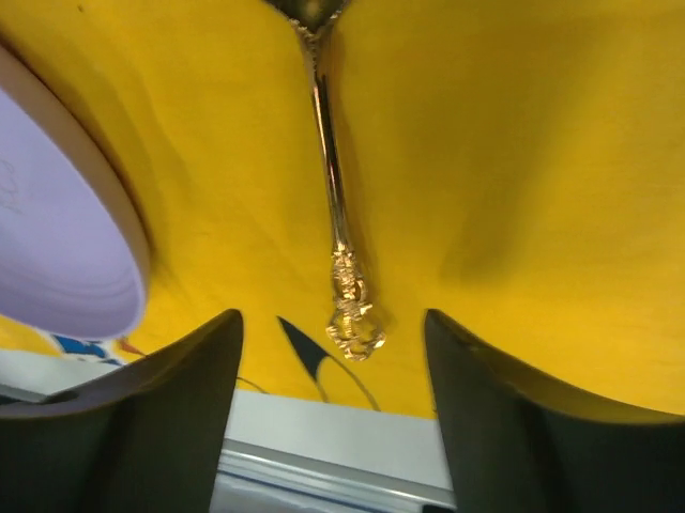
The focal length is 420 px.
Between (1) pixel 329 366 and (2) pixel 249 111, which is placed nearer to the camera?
(2) pixel 249 111

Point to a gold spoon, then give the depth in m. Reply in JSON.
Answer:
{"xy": [329, 182], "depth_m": 0.139}

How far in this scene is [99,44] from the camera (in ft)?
0.435

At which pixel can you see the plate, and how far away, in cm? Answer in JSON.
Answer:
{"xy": [59, 251], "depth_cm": 22.9}

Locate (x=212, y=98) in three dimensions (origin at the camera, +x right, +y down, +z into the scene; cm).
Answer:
(-4.2, -5.2, 13.5)

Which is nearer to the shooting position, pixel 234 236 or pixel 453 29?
pixel 453 29

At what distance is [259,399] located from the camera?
299mm

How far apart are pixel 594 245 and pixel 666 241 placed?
18 mm

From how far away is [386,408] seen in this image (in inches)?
9.66

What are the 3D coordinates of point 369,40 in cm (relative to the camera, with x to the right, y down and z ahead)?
(0.7, -5.7, 10.8)

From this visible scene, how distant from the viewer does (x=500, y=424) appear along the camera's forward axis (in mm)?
81

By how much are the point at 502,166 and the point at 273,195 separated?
3.16 inches

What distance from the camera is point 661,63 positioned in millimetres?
94

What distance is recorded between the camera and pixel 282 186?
0.499 ft

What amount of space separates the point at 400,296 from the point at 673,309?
9.4 centimetres

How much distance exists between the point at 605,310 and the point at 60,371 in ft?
1.474

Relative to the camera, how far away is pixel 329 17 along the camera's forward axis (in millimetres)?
106

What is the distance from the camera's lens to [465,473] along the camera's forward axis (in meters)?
0.102

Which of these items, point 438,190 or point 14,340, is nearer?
point 438,190
